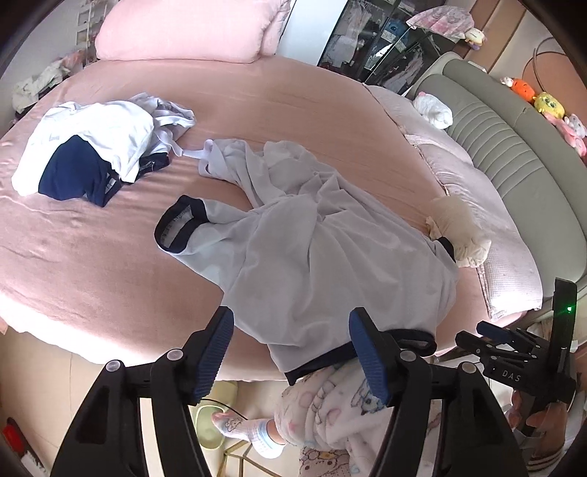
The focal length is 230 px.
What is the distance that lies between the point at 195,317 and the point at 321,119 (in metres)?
0.541

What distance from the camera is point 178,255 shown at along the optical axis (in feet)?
0.711

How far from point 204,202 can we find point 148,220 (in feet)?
0.248

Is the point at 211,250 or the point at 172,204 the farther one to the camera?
the point at 172,204

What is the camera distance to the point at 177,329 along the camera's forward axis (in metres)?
0.183

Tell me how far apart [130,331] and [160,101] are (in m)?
0.313

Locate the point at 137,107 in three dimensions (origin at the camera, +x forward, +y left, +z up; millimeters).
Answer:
(199, 199, 187)

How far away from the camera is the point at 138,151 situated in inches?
8.37

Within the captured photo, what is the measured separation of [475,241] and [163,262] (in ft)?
1.562

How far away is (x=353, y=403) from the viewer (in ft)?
0.553

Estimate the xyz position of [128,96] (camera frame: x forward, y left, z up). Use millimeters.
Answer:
(361, 413, 394)

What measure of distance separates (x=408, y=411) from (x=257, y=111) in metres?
0.547

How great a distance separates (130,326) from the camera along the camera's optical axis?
0.167m

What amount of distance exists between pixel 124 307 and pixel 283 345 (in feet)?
0.519

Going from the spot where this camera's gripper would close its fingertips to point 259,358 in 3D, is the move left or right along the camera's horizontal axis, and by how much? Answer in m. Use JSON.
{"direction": "left", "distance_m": 0.029}

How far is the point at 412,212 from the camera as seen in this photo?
41.6 cm

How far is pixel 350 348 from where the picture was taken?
0.624ft

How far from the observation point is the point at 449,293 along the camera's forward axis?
26.9 cm

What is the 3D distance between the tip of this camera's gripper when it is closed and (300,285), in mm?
78

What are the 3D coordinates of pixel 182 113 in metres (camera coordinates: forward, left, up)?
(0.273, 0.167, 0.213)

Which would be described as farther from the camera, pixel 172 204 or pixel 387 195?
pixel 387 195

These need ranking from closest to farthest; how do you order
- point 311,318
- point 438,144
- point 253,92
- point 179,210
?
point 311,318 → point 179,210 → point 253,92 → point 438,144

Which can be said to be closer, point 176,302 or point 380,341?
point 380,341

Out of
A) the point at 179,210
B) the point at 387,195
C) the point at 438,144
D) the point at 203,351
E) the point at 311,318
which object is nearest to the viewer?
the point at 203,351

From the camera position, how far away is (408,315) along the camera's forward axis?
0.744 feet

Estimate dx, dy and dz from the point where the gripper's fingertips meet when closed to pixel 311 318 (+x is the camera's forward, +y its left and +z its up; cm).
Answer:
(6.3, -1.9, -2.5)

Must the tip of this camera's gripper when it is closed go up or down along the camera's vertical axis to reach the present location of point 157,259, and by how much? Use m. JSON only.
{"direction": "up", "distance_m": 0.025}
